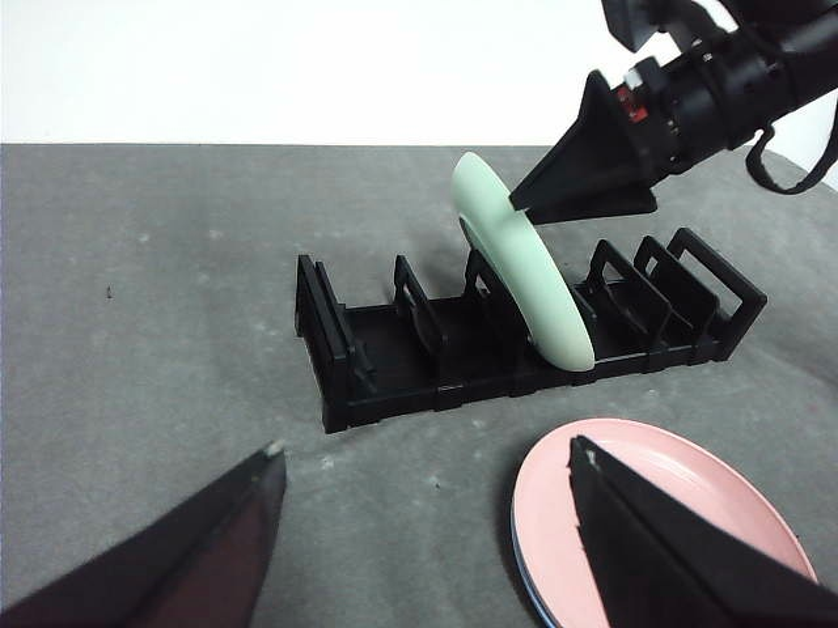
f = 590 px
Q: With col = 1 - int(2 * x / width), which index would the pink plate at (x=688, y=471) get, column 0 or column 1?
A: column 0
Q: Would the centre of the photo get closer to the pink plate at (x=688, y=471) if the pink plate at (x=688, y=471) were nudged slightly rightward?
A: no
